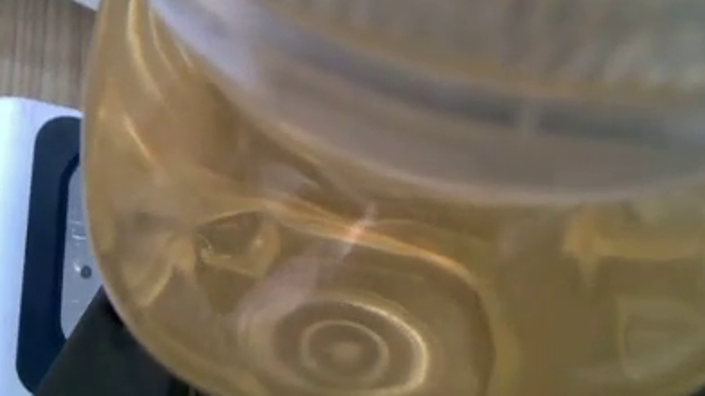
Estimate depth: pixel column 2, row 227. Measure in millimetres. Maybe 157 mm.
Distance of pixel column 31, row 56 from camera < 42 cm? yes
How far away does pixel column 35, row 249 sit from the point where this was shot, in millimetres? Around 160 mm.
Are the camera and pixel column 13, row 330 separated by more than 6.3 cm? yes
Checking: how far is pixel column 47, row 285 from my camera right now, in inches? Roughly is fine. Somewhere near 6 in.
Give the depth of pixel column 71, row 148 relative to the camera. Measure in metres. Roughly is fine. Looks like 0.17 m.
